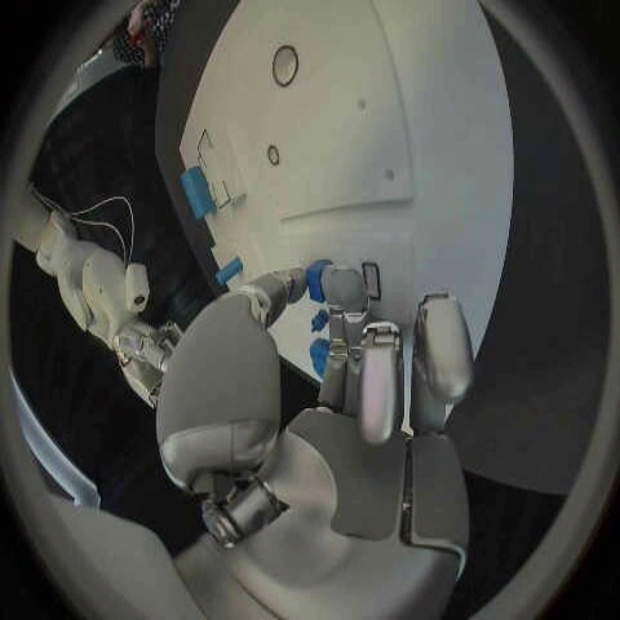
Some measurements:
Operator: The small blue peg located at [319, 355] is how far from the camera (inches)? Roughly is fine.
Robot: I'd say 8 in.
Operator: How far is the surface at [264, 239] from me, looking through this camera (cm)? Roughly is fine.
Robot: It's about 18 cm away.
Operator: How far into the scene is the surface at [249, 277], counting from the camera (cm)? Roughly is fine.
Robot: Roughly 25 cm.
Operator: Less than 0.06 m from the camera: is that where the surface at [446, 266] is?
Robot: No.
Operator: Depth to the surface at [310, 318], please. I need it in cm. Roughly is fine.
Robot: Roughly 21 cm from the viewpoint.
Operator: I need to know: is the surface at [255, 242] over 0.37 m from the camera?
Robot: No.
